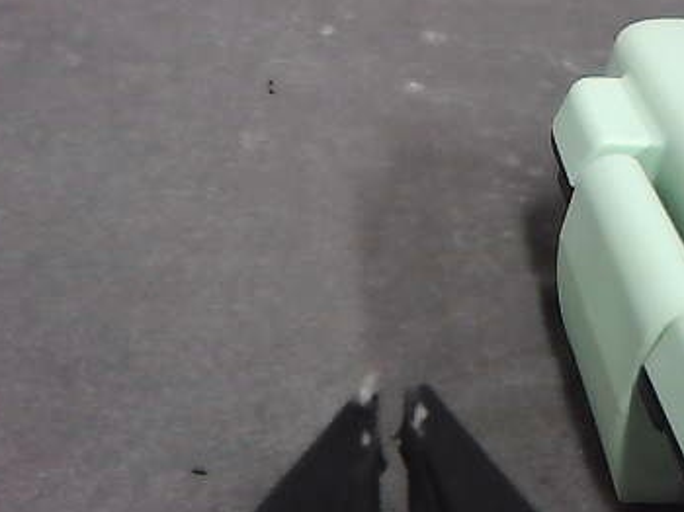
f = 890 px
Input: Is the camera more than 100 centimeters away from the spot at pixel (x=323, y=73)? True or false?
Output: false
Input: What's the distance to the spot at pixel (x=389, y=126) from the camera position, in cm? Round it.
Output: ~43 centimeters
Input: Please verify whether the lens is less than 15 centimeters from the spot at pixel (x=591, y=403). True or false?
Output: false
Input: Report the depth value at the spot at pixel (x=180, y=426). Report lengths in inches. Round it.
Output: ~11 inches
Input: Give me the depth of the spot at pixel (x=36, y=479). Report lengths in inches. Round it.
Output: ~10 inches
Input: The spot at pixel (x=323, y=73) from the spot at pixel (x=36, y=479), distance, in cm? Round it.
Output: ~28 centimeters
